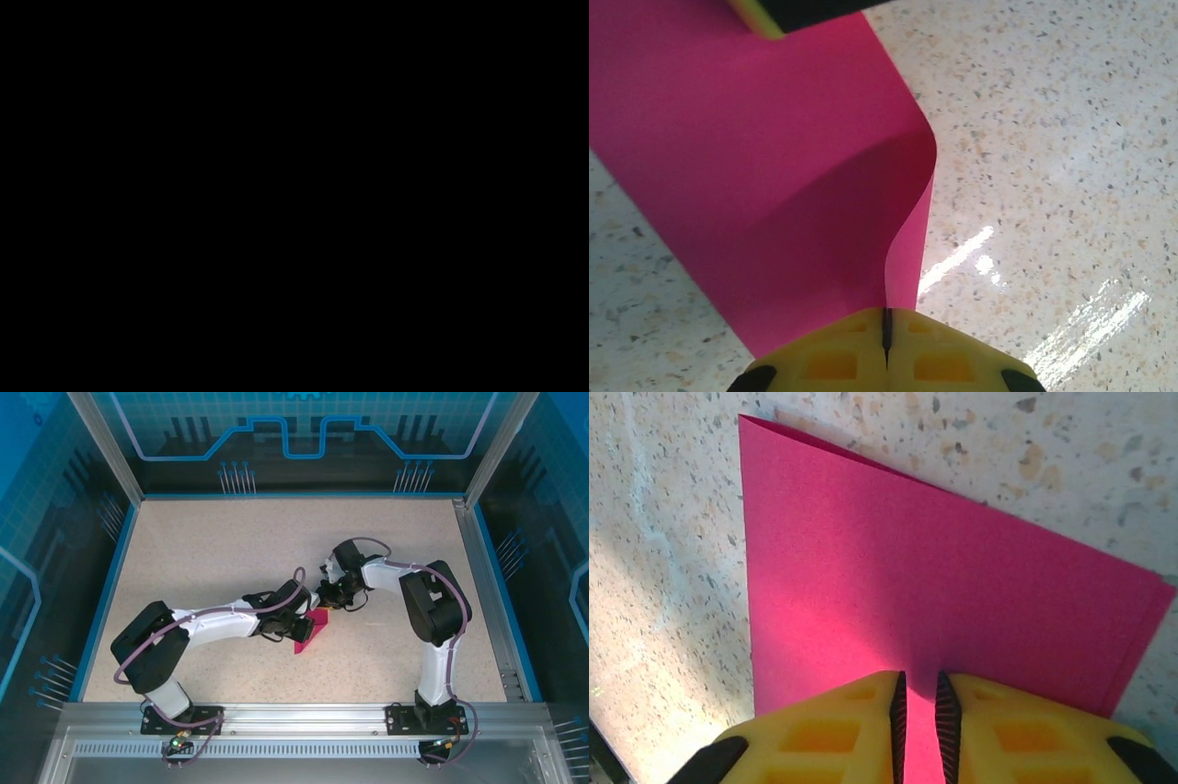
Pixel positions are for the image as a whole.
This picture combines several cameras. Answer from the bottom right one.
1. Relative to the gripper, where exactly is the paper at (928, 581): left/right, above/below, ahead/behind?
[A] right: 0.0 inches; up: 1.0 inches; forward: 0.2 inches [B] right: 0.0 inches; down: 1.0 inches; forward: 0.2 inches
[A]
